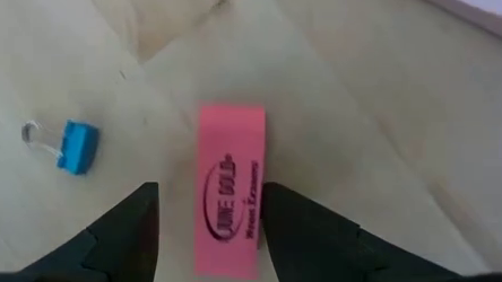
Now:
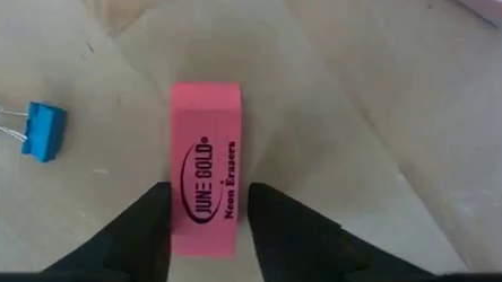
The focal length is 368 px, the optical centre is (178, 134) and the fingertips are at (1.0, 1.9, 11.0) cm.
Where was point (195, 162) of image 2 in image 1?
[218, 179]
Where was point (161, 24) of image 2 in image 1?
[186, 52]
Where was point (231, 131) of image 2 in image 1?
[254, 150]
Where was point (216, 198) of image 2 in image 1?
[238, 217]
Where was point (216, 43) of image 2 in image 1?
[236, 66]
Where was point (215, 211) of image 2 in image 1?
[236, 230]
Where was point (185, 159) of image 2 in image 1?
[209, 176]
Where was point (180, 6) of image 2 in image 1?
[203, 35]
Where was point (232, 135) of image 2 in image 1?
[255, 155]
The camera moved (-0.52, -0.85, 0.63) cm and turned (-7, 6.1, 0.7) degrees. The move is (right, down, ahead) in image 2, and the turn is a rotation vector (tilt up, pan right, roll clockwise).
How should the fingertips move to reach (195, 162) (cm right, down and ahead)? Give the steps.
Match in image 1: (218, 179)
Lens distortion: small
Corrected for the turn = (218, 179) rotated by (7, -6.1, -0.7) degrees = (179, 133)
Parallax in y = 133 - 162 = -29 px
Pixels from centre = 133 - 134 = -1 px
Depth = (focal length · move down - pixels from centre · move ahead) / parallax = (368 · (-0.85) - (-1) · 0.63) / (-29) = (-312.8 - (-0.63)) / (-29) = -312.17 / (-29) = 10.8 cm
Right of the camera = (x - centre x) · depth / focal length = (195 - 178) · 10.8 / 368 = 0.5 cm
Down from the camera = (y - centre y) · depth / focal length = (162 - 134) · 10.8 / 368 = 0.8 cm
From the fingertips = (right, down, depth) - fingertips = (0.5, 0.8, 10.8) - (1.0, 1.9, 11.0) = (-0.5, -1.1, -0.2) cm
Between the fingers? maybe
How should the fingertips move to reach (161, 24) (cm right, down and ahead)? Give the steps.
Match in image 1: (186, 52)
Lens distortion: small
Corrected for the turn = (186, 52) rotated by (7, -6.1, -0.7) degrees = (145, 3)
Parallax in y = 3 - 24 = -21 px
Pixels from centre = 3 - 134 = -131 px
Depth = (focal length · move down - pixels from centre · move ahead) / parallax = (368 · (-0.85) - (-131) · 0.63) / (-21) = (-312.8 - (-82.53)) / (-21) = -230.27 / (-21) = 11.0 cm
Right of the camera = (x - centre x) · depth / focal length = (161 - 178) · 11.0 / 368 = -0.5 cm
Down from the camera = (y - centre y) · depth / focal length = (24 - 134) · 11.0 / 368 = -3.3 cm
From the fingertips = (right, down, depth) - fingertips = (-0.5, -3.3, 11.0) - (1.0, 1.9, 11.0) = (-1.5, -5.2, 0.0) cm
Between the fingers? no
